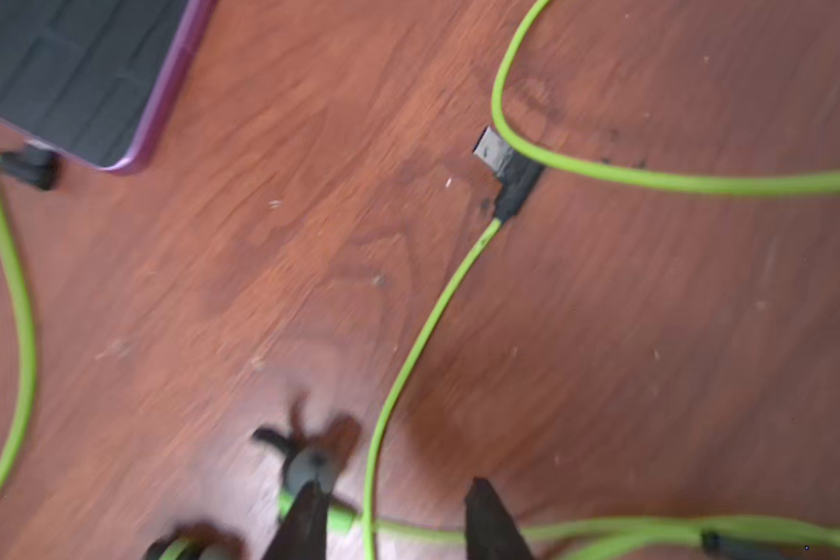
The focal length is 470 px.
Is the gripper pointing at the loose plug at (508, 174) tightly enough, meaning within 3.4 cm? (yes/no)
Answer: no
I need to center on the dark plug at (34, 169). Shift left or right?
Answer: left
In the end effector's frame, what's the up/down move from the current aim to the dark plug at (34, 169)? Give it in centimeters.
Answer: up: 4.3 cm
Is the gripper going to be short of the loose plug at (508, 174) even after moving 9 cm in the direction it points? (yes/no)
Answer: no
how far do the fingers have to go forward to get to the dark plug at (34, 169)
Give it in centimeters.
Answer: ~7.3 cm
